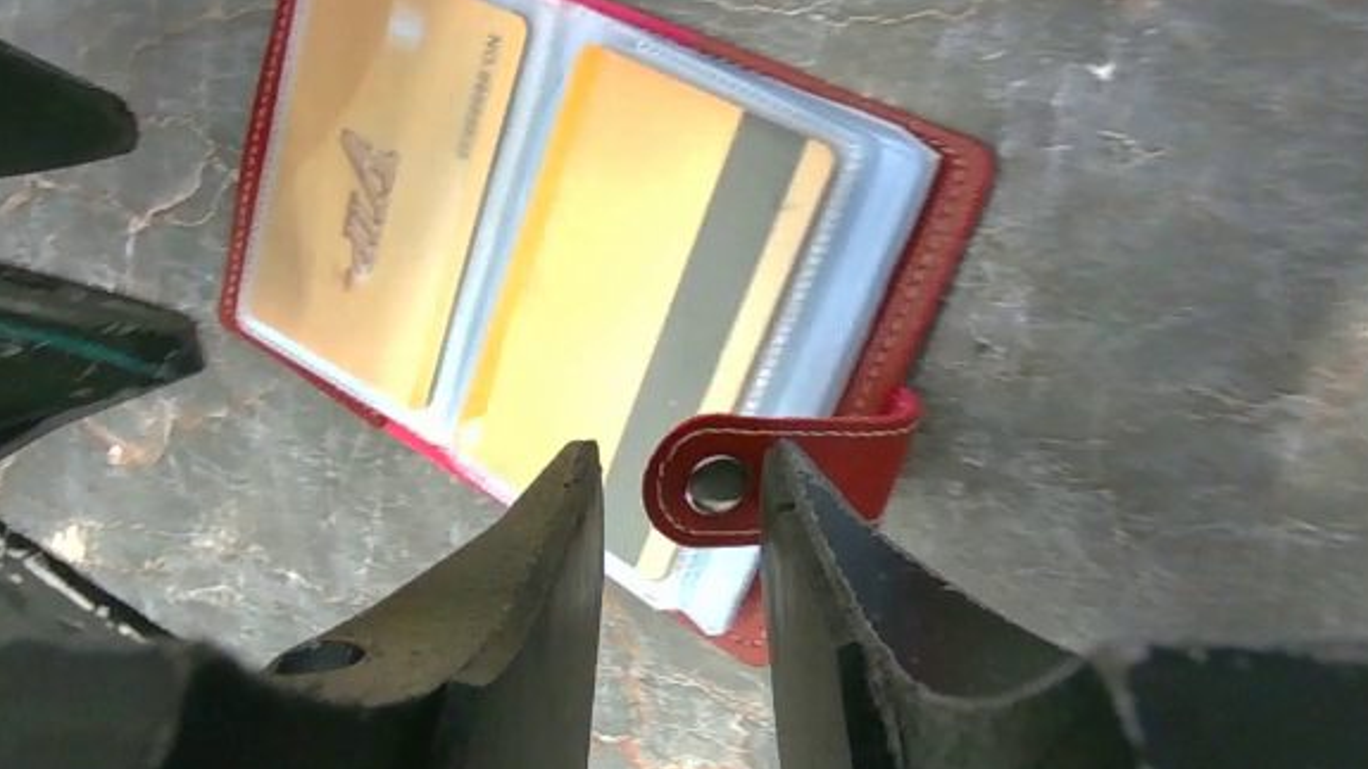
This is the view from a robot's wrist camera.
Could you tell me the width of the wallet at pixel x=595, y=234?
Answer: About 0.10 m
how far away is the tan-orange card at pixel x=405, y=55 from the wallet at pixel x=595, y=234
Answer: About 0.06 m
